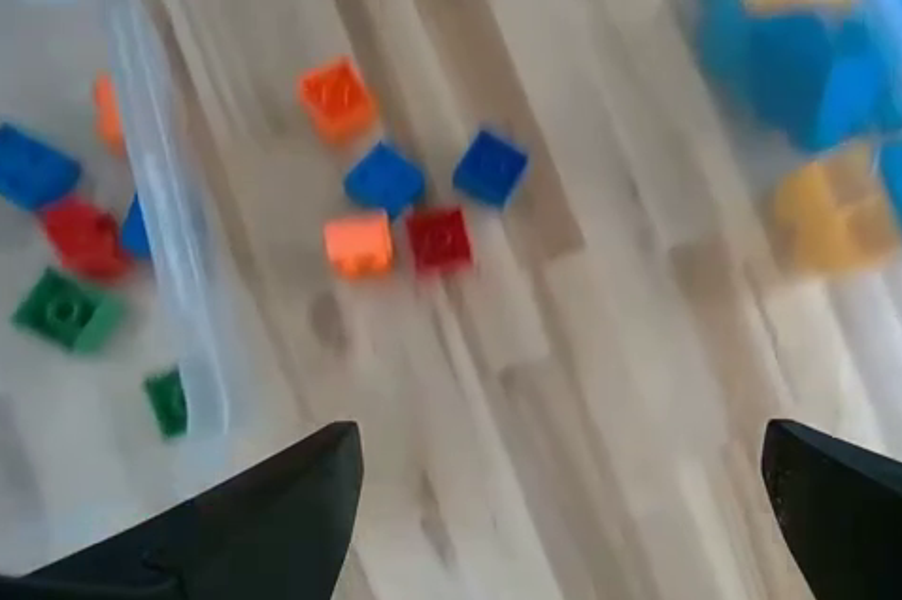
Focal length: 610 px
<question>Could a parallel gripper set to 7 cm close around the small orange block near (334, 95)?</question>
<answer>Yes.</answer>
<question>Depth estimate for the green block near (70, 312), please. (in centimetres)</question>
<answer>29.2 cm.</answer>
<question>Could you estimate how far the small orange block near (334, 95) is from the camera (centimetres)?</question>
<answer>32.8 cm.</answer>
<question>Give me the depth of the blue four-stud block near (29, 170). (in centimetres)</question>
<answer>29.5 cm.</answer>
